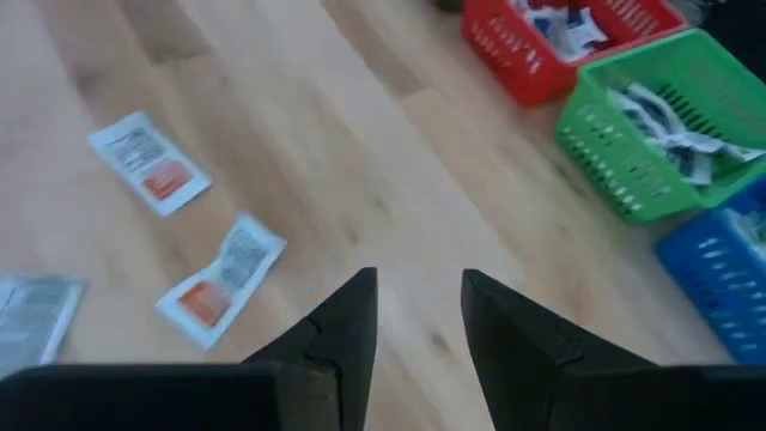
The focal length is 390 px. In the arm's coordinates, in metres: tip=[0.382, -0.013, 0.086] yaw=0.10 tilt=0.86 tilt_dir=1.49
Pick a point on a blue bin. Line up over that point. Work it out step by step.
Blue bin: pixel (716, 268)
Where the gripper would land: (362, 343)
Gap right in the picture ≈ 0.210 m
Gap up in the picture ≈ 0.047 m
Picture right, in the arm's axes = (cos(yaw), sin(yaw)) = (cos(0.10), sin(0.10)) = (0.995, 0.100)
Picture up, in the arm's axes = (-sin(yaw), cos(yaw)) = (-0.100, 0.995)
Move = gap right · picture right + gap up · picture up = 0.210 · (0.995, 0.100) + 0.047 · (-0.100, 0.995) = (0.204, 0.068) m
Target = tip + move = (0.382, -0.013) + (0.204, 0.068) = (0.586, 0.055) m
Distance to move = √(0.204² + 0.068²) = 0.215 m
Already lined up (within 0.02 m)? 0.215 ≥ 0.02, so no
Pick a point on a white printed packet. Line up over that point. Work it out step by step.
White printed packet: pixel (158, 171)
Where the gripper would land: (362, 343)
Gap right in the picture ≈ -0.115 m
Gap up in the picture ≈ 0.085 m
Picture right, in the arm's axes = (cos(yaw), sin(yaw)) = (cos(0.10), sin(0.10)) = (0.995, 0.100)
Picture up, in the arm's axes = (-sin(yaw), cos(yaw)) = (-0.100, 0.995)
Move = gap right · picture right + gap up · picture up = -0.115 · (0.995, 0.100) + 0.085 · (-0.100, 0.995) = (-0.123, 0.073) m
Target = tip + move = (0.382, -0.013) + (-0.123, 0.073) = (0.259, 0.060) m
Distance to move = √((-0.123)² + 0.073²) = 0.143 m
Already lined up (within 0.02 m)? 0.143 ≥ 0.02, so no
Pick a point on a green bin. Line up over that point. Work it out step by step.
Green bin: pixel (682, 66)
Where the gripper would land: (362, 343)
Gap right in the picture ≈ 0.254 m
Gap up in the picture ≈ 0.223 m
Picture right, in the arm's axes = (cos(yaw), sin(yaw)) = (cos(0.10), sin(0.10)) = (0.995, 0.100)
Picture up, in the arm's axes = (-sin(yaw), cos(yaw)) = (-0.100, 0.995)
Move = gap right · picture right + gap up · picture up = 0.254 · (0.995, 0.100) + 0.223 · (-0.100, 0.995) = (0.230, 0.247) m
Target = tip + move = (0.382, -0.013) + (0.230, 0.247) = (0.612, 0.234) m
Distance to move = √(0.230² + 0.247²) = 0.338 m
Already lined up (within 0.02 m)? 0.338 ≥ 0.02, so no
